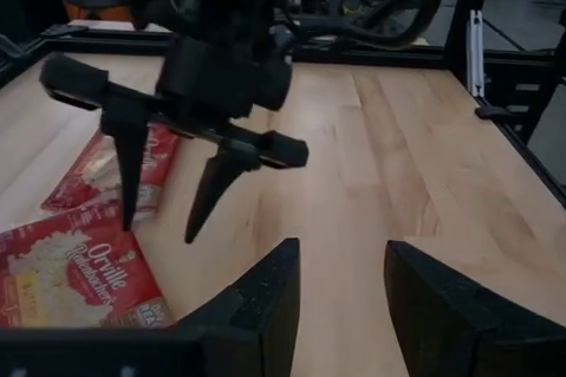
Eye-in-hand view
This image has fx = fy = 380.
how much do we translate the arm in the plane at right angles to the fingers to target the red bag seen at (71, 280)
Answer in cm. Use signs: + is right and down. [-20, +11]
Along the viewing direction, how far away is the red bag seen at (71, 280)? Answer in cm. 30
